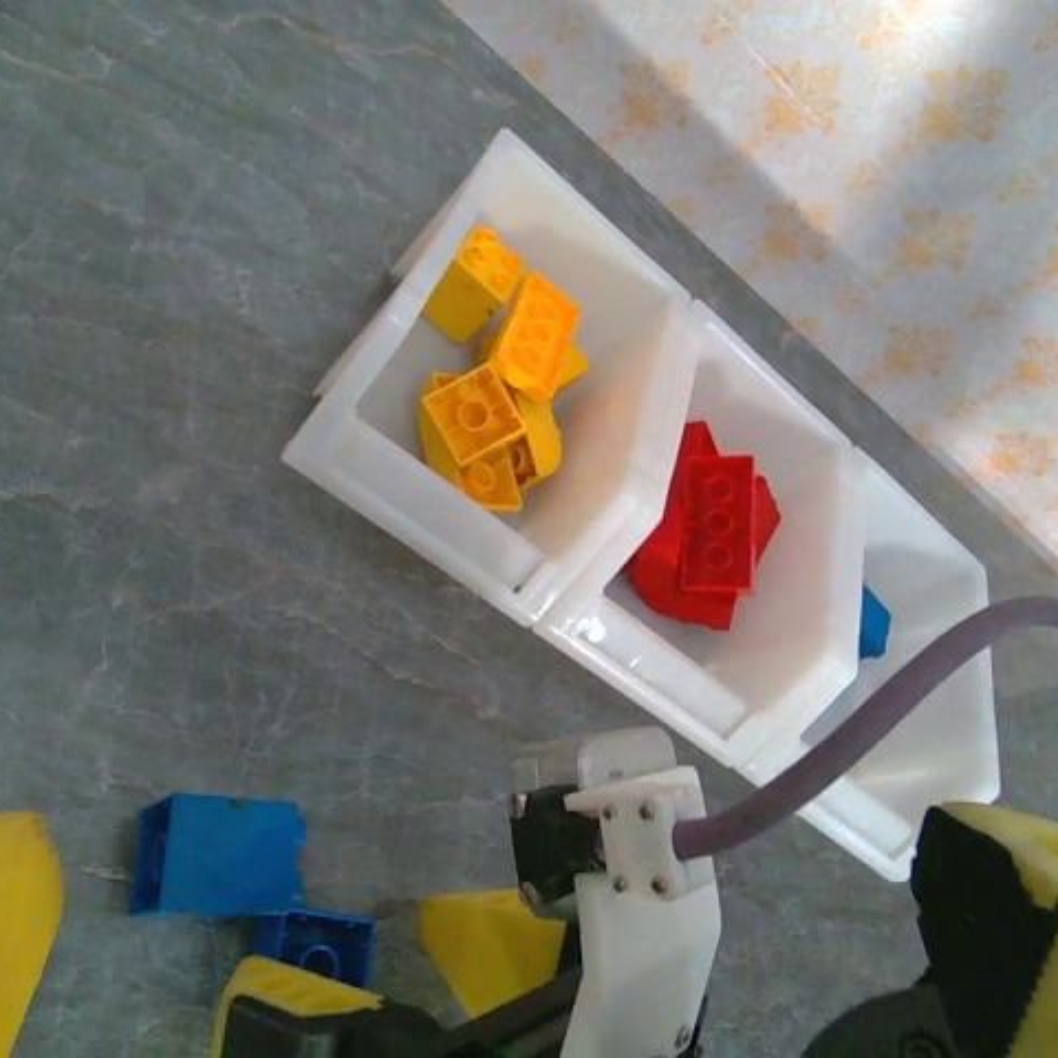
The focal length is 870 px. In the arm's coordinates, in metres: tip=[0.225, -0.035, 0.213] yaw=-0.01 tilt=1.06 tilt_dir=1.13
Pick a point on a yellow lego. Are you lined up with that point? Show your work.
Yellow lego: pixel (479, 281)
Going straight down, the gripper lands at: (60, 926)
Offset right in the image ~ 0.117 m
Offset up in the image ~ 0.267 m
Image right, in the arm's axes = (cos(yaw), sin(yaw)) = (cos(-0.01), sin(-0.01)) = (1.000, -0.010)
Image up, in the arm's axes = (-sin(yaw), cos(yaw)) = (0.010, 1.000)
Move = offset right * image right + offset up * image up = 0.117 * (1.000, -0.010) + 0.267 * (0.010, 1.000) = (0.120, 0.266) m
Target = tip + move = (0.225, -0.035) + (0.120, 0.266) = (0.345, 0.231) m
Distance to move = sqrt(0.120**2 + 0.266**2) = 0.292 m
Lined up (within 0.02 m)? 0.292 >= 0.02, so no
